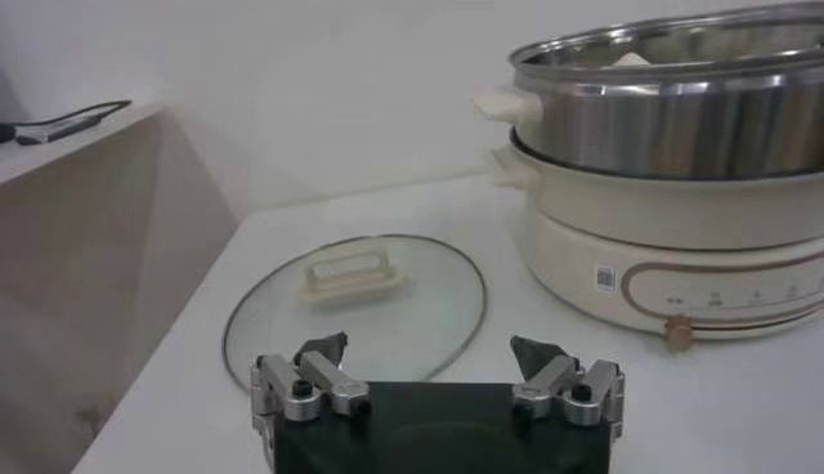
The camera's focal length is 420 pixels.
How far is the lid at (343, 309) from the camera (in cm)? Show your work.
Physical size ~ 28.1 cm
Endpoints: (231, 315), (486, 303)
Apparent size = sqrt((486 - 231)**2 + (315 - 303)**2) = 255 px
Depth = focal length * physical size / apparent size = 420 * 28.1 / 255 = 46.3 cm
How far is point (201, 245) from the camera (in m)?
0.767
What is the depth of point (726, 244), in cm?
29.5
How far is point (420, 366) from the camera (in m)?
0.371
